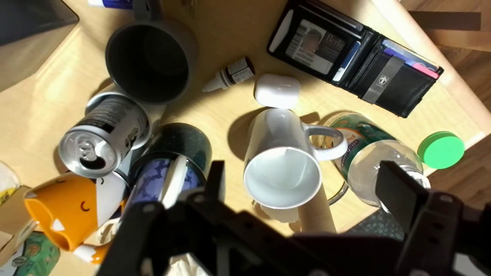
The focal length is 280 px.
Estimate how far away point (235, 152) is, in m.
0.450
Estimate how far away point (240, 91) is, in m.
0.400
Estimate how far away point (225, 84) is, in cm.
36.9
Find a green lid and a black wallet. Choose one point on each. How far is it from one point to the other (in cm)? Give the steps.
Green lid: pixel (442, 148), depth ≈ 42.5 cm
Black wallet: pixel (323, 42), depth ≈ 35.8 cm
Offset in the image plane ≈ 24.1 cm
Depth offset = 42.5 − 35.8 = 6.7 cm
Distance = √(offset in the image plane² + depth offset²) = √(24.1² + 6.7²) = 25.0 cm
